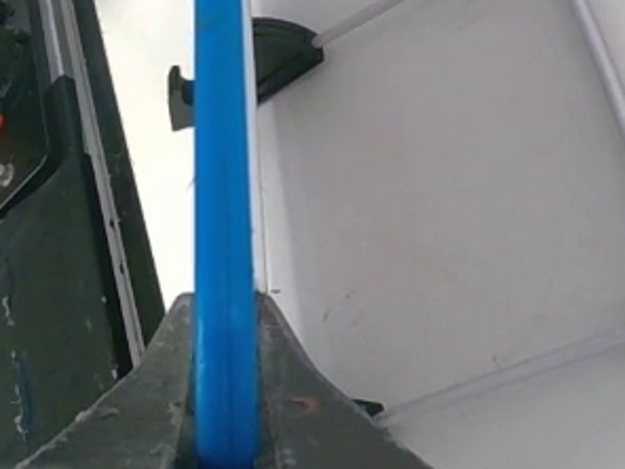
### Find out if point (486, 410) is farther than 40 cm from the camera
no

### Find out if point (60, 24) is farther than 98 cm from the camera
no

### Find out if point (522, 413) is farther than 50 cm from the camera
no

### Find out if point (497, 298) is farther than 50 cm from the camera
no

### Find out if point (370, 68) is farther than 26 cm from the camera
yes

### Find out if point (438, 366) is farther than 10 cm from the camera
yes

